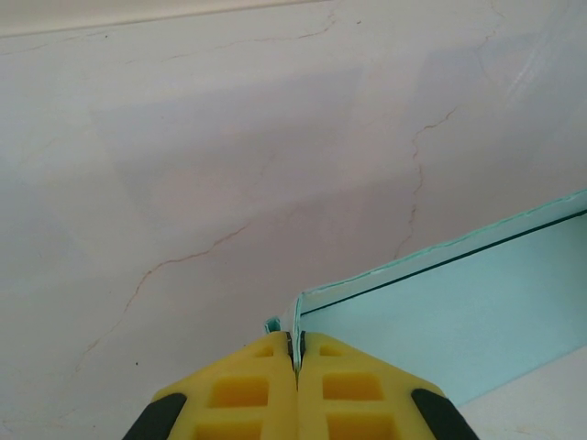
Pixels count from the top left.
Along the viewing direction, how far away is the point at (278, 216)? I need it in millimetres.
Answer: Approximately 254 millimetres
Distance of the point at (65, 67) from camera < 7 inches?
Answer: No
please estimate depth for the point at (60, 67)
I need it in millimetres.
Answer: Approximately 328 millimetres
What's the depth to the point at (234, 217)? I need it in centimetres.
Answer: Approximately 25.1 centimetres
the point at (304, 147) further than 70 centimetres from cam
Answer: No
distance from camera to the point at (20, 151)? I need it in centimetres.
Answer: Approximately 27.0 centimetres
